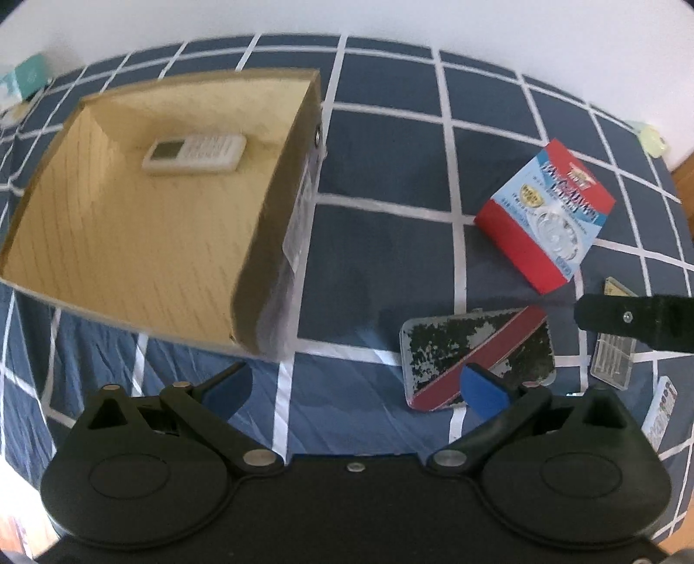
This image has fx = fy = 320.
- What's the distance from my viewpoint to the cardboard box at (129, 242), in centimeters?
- Somewhere near 27.5 centimeters.
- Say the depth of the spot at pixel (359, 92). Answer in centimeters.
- Looks like 36.2 centimeters.
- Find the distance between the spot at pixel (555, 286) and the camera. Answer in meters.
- Roughly 0.266 meters from the viewpoint.
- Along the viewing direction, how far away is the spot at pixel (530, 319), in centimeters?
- The depth is 26.4 centimeters.
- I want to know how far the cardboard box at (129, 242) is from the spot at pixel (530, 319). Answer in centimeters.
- Roughly 40.8 centimeters in a straight line.
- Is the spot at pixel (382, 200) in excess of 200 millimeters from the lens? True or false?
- True
